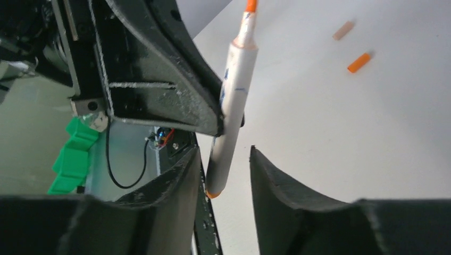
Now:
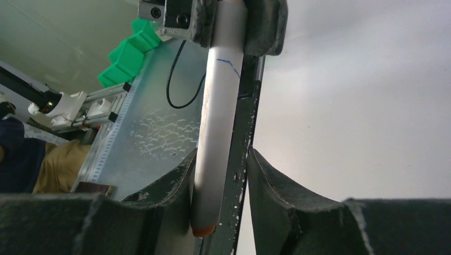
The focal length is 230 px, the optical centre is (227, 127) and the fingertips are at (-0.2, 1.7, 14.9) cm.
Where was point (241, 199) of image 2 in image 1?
[217, 244]
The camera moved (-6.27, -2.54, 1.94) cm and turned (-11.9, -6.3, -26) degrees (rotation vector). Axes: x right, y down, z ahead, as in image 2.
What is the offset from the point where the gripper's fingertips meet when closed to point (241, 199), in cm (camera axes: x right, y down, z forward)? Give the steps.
Match in image 1: (217, 244)
Lens distortion: small
With the camera's turn undone = (217, 244) rotated by (11.9, 6.3, 26) degrees = (205, 180)
Parallax in x = 205 - 241 = -36 px
Pixels from centre = 205 - 227 = -22 px
Depth = (focal length × move right - pixels from centre × move ahead) / parallax = (230 × (-6.27) - (-22) × 1.94) / (-36) = (-1442.1 - (-42.68)) / (-36) = -1399.42 / (-36) = 38.9 cm
Right of the camera = (x - centre x) × depth / focal length = (241 - 227) × 38.9 / 230 = 2.4 cm
Down from the camera = (y - centre y) × depth / focal length = (199 - 127) × 38.9 / 230 = 12.2 cm
Offset = (right, down, depth) - fingertips = (2.4, 12.2, 38.9) - (-0.2, 1.7, 14.9) = (2.6, 10.5, 24.0) cm
Would closing now pinch that exact spot? no
